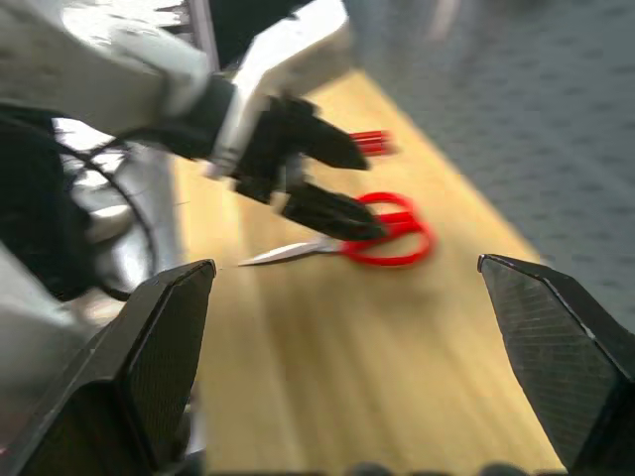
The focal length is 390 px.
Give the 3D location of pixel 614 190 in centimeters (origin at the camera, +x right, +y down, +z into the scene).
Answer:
(19.1, -2.9, 24.2)

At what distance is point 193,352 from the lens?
86mm

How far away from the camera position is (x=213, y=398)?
0.249 m

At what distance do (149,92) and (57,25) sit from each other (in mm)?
49

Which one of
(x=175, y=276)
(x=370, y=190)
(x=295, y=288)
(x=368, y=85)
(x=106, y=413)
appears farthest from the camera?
(x=368, y=85)

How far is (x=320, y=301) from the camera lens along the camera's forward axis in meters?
0.291

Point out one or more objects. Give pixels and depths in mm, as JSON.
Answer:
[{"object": "scissors", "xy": [398, 262], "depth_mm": 309}]

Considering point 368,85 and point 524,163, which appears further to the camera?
point 368,85

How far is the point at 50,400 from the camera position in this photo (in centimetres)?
5.7

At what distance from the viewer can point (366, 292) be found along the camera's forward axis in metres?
0.297

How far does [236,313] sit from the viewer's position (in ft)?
0.936

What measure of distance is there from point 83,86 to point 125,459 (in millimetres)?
198

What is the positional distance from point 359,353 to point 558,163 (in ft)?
0.641

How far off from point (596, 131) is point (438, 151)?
0.598 ft

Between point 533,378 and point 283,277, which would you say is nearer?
point 533,378

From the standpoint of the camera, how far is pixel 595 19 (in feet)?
0.742

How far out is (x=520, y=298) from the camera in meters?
0.086

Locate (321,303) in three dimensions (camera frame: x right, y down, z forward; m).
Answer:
(0.009, 0.049, 0.291)
